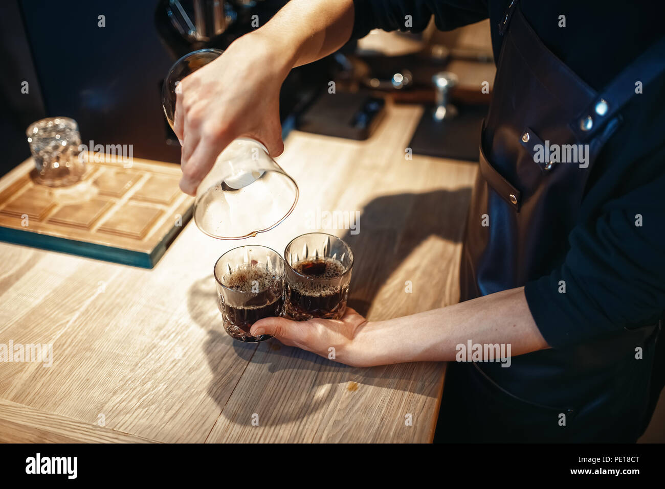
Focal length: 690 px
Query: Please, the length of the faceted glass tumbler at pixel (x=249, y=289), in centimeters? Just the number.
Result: 10.4
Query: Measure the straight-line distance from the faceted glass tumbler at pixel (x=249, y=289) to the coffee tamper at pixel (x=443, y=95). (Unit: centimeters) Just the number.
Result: 63.3
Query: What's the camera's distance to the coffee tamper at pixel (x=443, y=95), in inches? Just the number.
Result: 47.8
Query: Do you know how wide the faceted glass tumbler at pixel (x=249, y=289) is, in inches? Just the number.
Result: 2.9
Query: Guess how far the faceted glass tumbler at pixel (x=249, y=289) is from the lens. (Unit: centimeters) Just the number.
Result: 74.3
